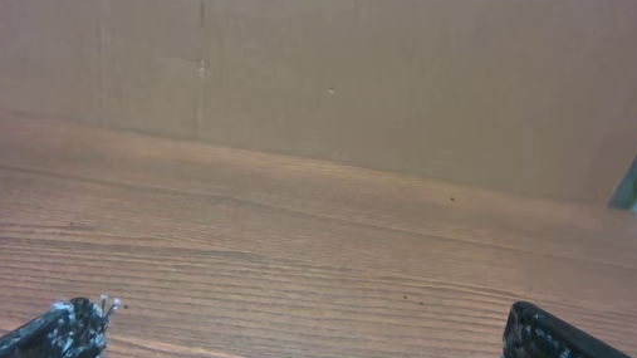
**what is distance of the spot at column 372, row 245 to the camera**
About 17.7 inches from the camera.

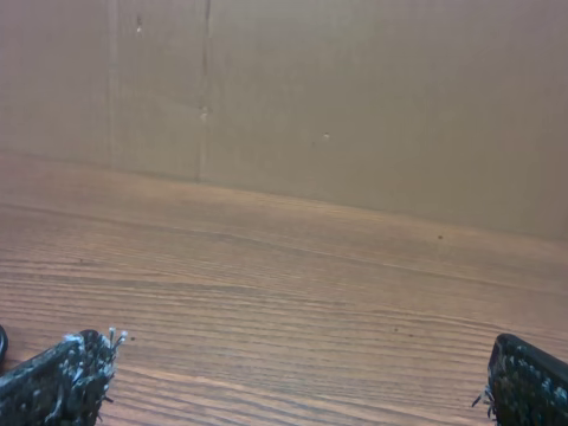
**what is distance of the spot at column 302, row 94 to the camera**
About 22.5 inches from the camera.

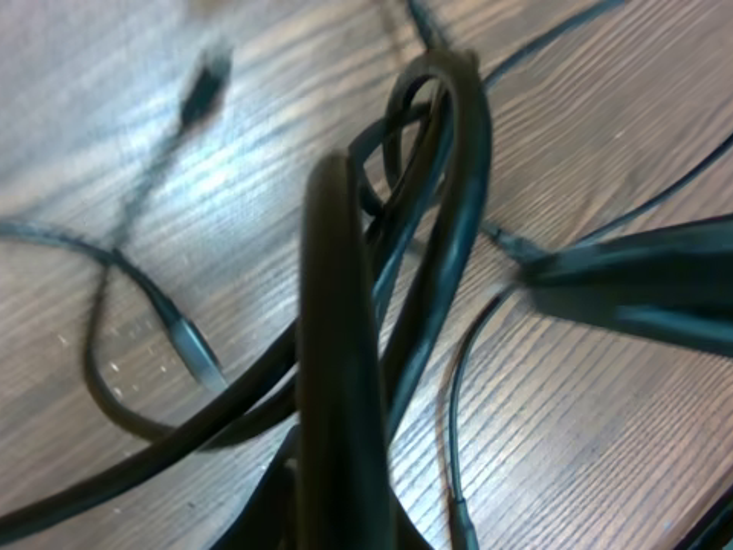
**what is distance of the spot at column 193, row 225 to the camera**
About 8.3 inches from the camera.

